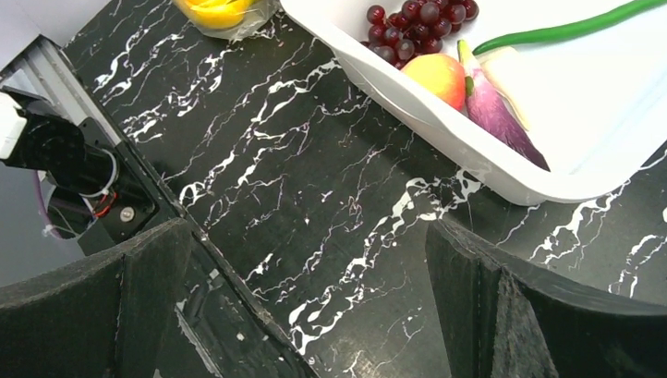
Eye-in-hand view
### distance from camera to the surface at 552,234?
37.6 cm

### Figure out whether the surface at 540,55 or the surface at 230,138 is nearer the camera.
the surface at 540,55

### between the surface at 152,277 and the surface at 292,322 which is further from camera
the surface at 292,322

### Report the depth value at the surface at 517,27.
43.6 cm

### Need depth of the surface at 290,135 from the camera.
47.7 cm

### How far off is the surface at 540,55 from the surface at 292,322?
38.2 cm

